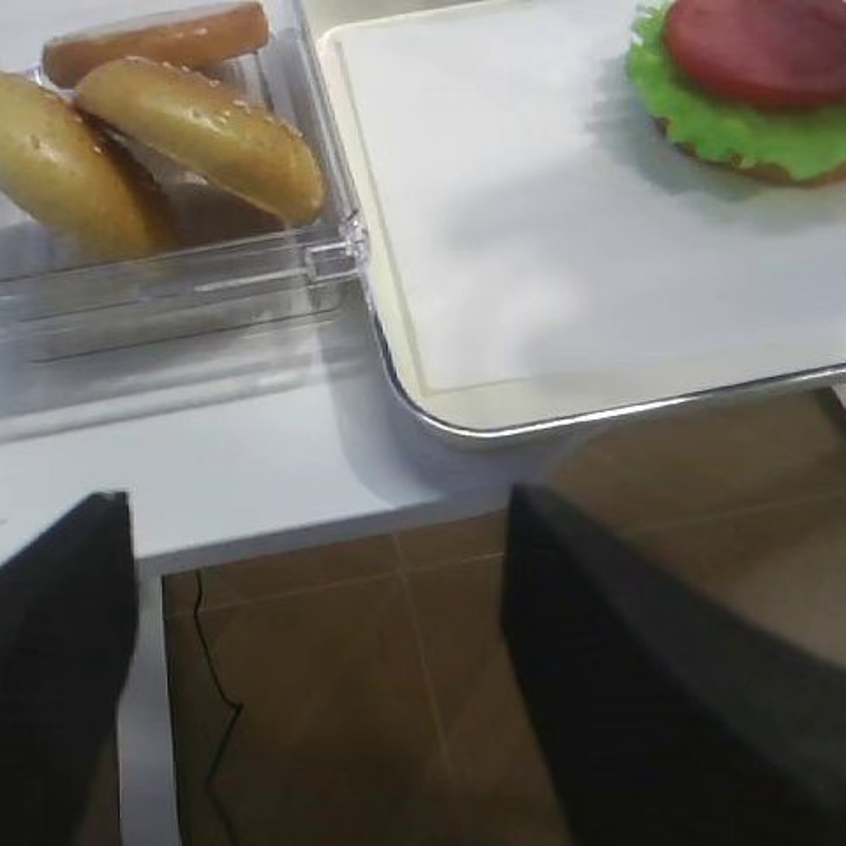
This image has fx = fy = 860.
what in-plane offset gets the end effector aligned with the bun box near 157,265 in the wrist cam view
A) 5cm left, 0cm up
B) 5cm right, 0cm up

A

how far forward must the claw go to be level with the bun box near 157,265
A) 11cm
B) 7cm
C) 18cm
D) 27cm

C

